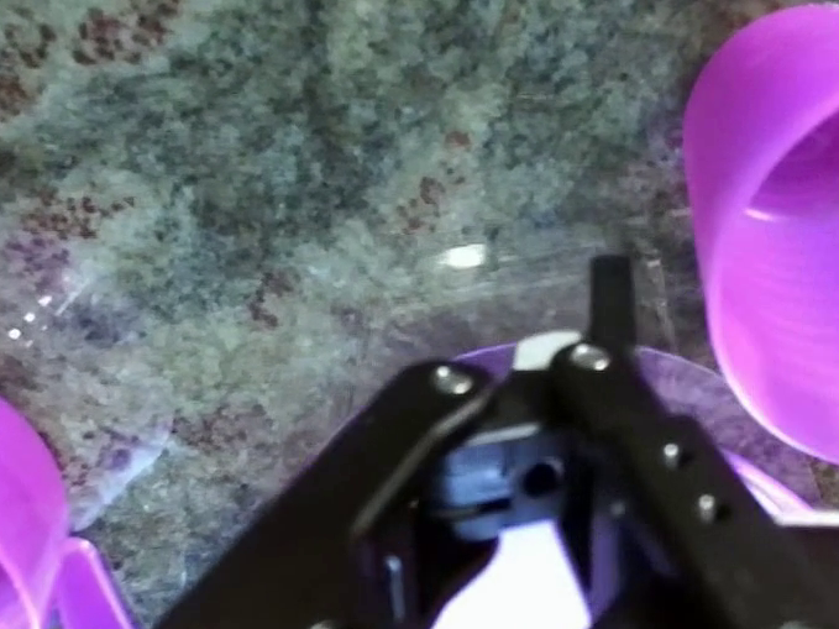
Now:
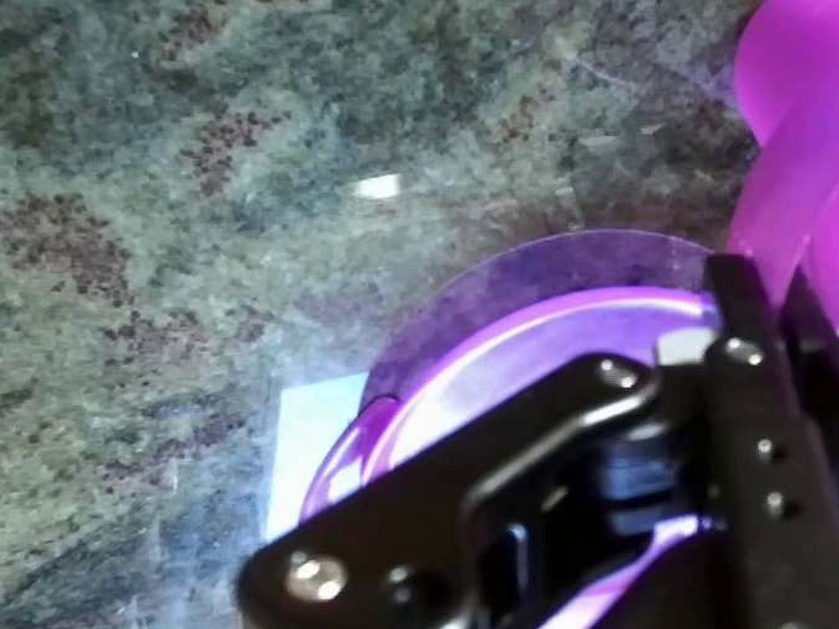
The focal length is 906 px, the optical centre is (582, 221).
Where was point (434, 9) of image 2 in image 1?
[298, 70]
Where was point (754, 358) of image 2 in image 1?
on the gripper
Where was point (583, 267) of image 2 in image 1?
hidden
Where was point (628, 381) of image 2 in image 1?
on the gripper
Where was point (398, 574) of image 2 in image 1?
on the gripper
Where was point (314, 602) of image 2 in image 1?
on the gripper
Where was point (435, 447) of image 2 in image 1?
on the gripper
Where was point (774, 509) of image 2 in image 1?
on the gripper
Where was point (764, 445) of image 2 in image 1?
on the gripper
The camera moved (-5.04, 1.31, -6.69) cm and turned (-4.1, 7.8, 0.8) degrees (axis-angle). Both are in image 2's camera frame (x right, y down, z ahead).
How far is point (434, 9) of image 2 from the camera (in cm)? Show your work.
Same point in image 1: (298, 70)
Lens distortion: small
Corrected for the turn = (298, 70) rotated by (4.1, -7.8, -0.8) degrees = (147, -3)
Disparity in x = 147 - 434 = -287 px
Pixels from centre = 147 - 582 = -435 px
Depth = (focal length · move right - pixels from centre · move ahead) / disparity = (906 · (-5.04) - (-435) · (-6.69)) / (-287) = (-4566.24 - 2910.15) / (-287) = -7476.39 / (-287) = 26.1 cm
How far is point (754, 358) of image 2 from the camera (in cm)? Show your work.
Same point in image 1: it moves with the camera, so can't triangulate
Estimated depth ≈ 12.4 cm
